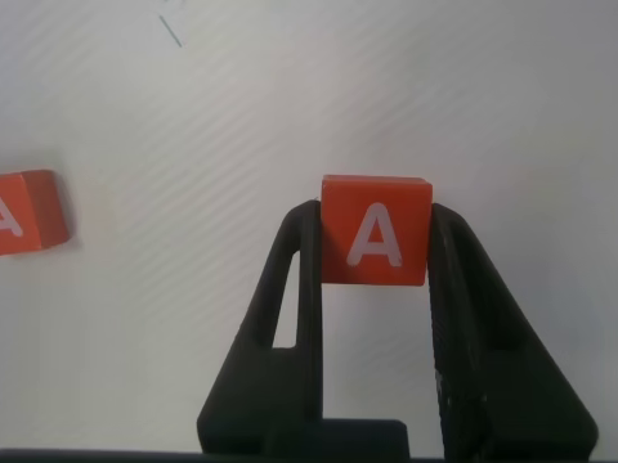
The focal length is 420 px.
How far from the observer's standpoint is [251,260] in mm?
167

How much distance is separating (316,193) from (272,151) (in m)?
0.023

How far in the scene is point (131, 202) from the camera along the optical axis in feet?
0.546

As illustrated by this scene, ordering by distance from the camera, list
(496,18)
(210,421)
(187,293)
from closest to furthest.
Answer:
(210,421) → (496,18) → (187,293)

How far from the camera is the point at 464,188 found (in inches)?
6.06

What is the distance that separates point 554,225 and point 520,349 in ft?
0.330

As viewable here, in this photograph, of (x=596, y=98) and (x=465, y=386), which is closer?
(x=465, y=386)

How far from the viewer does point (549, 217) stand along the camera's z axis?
15.3 cm

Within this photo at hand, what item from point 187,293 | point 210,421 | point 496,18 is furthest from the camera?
point 187,293

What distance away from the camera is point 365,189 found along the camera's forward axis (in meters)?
0.109

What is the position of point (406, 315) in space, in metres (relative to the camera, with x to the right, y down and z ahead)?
(0.039, 0.034, 0.165)

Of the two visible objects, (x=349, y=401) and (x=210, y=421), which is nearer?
(x=210, y=421)

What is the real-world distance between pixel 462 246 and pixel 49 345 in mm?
173

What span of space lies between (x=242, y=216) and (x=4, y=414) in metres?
0.139

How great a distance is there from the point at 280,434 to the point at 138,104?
0.450 ft

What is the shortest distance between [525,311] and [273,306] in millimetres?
119

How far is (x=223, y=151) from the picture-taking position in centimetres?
15.9

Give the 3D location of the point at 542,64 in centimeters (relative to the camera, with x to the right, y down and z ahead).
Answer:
(8.4, -6.0, 14.3)

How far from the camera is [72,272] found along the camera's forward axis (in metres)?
0.174

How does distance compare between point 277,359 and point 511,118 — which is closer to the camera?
point 277,359

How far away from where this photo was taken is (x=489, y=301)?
3.31 inches

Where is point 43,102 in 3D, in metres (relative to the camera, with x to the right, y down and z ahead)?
(-0.098, -0.048, 0.162)

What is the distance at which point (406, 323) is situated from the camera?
16.6 centimetres
